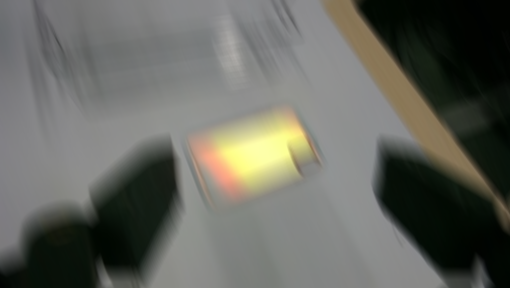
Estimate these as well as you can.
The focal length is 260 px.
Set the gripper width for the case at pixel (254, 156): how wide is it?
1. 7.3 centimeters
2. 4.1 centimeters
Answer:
1
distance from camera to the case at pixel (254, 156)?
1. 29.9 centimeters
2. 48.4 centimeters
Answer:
1
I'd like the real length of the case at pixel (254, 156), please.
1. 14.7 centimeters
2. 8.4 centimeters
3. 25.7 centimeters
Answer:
1
